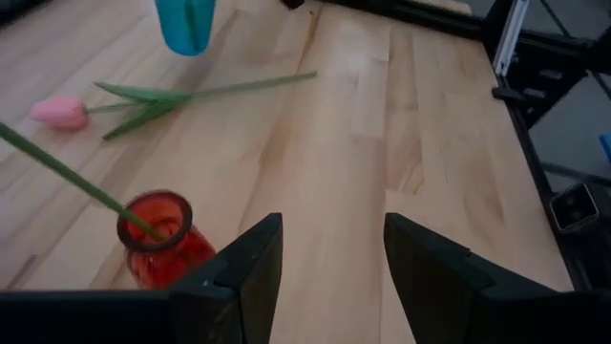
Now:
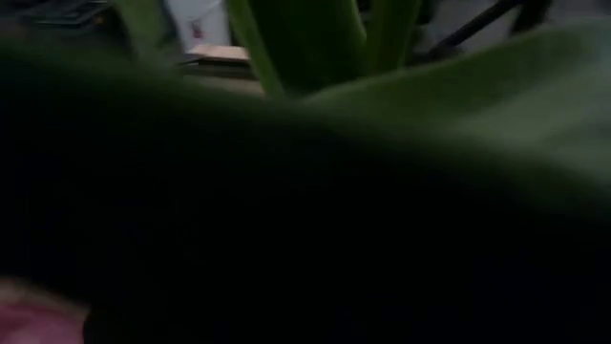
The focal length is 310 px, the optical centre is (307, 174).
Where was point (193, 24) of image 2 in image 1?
out of view
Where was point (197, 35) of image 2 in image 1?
out of view
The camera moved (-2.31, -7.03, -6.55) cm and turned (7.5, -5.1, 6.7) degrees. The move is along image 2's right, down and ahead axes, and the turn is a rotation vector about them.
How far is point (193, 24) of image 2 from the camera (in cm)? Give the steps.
In image 1: out of view, so can't triangulate
Depth: about 227.1 cm
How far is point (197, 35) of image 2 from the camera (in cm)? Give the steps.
In image 1: out of view, so can't triangulate
Depth: about 233.7 cm
